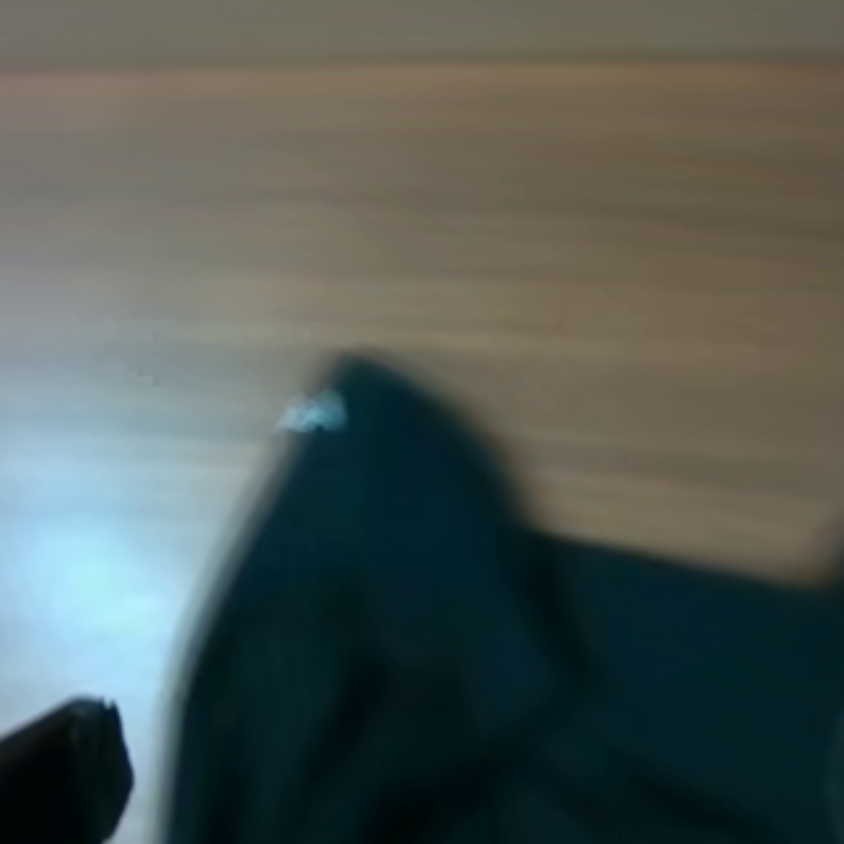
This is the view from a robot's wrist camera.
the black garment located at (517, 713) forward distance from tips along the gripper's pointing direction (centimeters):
18.6
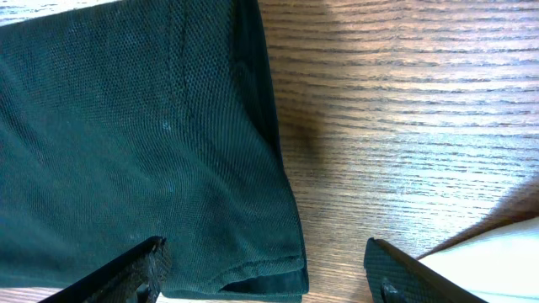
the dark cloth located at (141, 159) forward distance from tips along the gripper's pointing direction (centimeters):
3.1
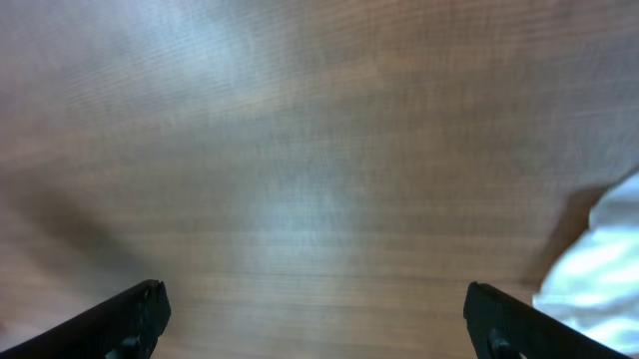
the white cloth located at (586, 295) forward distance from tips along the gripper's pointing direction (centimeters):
6.4
